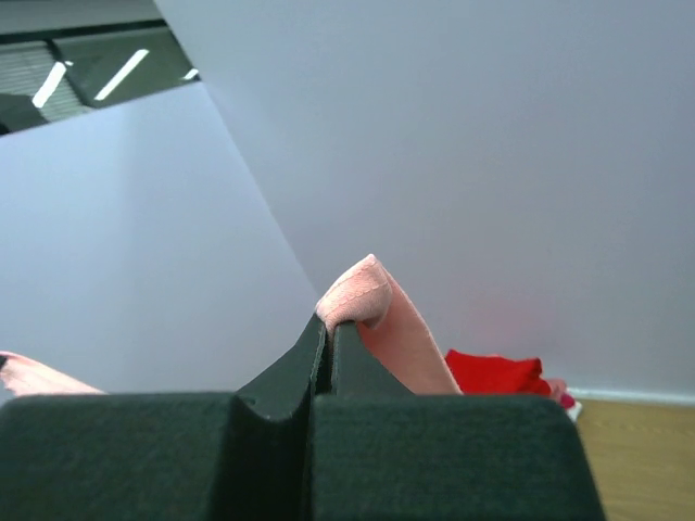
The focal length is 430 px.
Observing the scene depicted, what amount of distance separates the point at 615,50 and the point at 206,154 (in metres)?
0.85

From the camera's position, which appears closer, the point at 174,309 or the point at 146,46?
the point at 174,309

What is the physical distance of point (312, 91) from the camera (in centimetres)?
88.7

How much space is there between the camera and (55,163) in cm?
80.9

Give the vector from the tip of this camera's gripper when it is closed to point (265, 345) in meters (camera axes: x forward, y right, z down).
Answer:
(0.943, -0.211, 0.193)

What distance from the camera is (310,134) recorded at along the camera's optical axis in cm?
94.7

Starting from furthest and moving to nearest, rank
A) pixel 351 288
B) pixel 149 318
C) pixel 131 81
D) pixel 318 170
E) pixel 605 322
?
pixel 131 81
pixel 318 170
pixel 149 318
pixel 605 322
pixel 351 288

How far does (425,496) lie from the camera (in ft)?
0.10

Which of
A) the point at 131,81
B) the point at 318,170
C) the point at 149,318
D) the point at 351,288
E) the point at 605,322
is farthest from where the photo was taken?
the point at 131,81

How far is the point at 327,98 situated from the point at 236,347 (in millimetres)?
612

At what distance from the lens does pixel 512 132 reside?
2.326 ft

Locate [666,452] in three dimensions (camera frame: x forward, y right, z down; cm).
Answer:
(69.4, 52.0, 31.2)

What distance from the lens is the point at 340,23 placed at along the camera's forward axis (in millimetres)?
776

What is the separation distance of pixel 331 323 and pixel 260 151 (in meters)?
1.00

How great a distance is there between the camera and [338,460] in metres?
0.03

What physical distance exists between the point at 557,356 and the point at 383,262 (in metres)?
0.43

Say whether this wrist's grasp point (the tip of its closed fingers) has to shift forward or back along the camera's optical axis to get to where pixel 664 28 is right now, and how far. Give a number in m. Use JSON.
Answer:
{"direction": "forward", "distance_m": 0.392}

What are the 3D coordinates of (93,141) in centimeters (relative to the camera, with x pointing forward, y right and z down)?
(86.4, -52.6, -24.8)

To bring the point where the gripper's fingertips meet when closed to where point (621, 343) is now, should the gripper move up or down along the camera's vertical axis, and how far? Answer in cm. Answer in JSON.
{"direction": "down", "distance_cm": 13.1}

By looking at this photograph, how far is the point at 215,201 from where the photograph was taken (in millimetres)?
1042

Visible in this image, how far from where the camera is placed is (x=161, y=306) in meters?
0.91

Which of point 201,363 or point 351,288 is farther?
point 201,363

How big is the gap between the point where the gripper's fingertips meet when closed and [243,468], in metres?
0.11

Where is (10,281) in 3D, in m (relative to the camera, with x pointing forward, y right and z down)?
(0.734, -0.593, 0.033)

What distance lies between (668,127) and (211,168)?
910mm

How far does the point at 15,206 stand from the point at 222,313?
451 mm

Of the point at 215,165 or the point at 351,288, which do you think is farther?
the point at 215,165
